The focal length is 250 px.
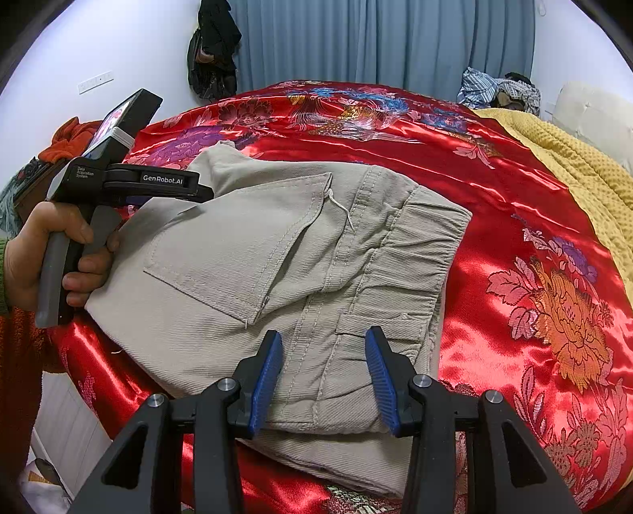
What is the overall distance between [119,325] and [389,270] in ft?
0.586

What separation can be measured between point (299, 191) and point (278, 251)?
0.189 feet

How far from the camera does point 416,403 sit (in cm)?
6.4

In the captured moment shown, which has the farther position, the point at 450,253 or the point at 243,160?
the point at 243,160

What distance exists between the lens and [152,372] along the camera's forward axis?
10.3 cm

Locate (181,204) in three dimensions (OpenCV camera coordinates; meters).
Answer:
(-0.128, -0.052, 0.207)

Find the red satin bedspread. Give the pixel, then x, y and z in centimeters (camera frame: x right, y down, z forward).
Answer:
(498, 222), at (19.5, -4.0, 21.1)

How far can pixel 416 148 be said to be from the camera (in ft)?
1.203

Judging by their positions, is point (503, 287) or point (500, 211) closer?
point (503, 287)

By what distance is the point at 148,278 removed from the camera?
15.2cm

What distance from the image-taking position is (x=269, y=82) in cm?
208.0

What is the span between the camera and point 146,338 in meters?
0.118

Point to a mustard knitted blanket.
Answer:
(579, 166)

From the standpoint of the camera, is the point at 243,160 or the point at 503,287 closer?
the point at 503,287

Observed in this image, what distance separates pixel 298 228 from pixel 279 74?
2.636 metres

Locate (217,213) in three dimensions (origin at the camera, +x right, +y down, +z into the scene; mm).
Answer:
(-79, -36, 185)

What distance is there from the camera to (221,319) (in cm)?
12.5

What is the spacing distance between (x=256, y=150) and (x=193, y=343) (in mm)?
300

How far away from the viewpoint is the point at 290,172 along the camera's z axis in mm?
193
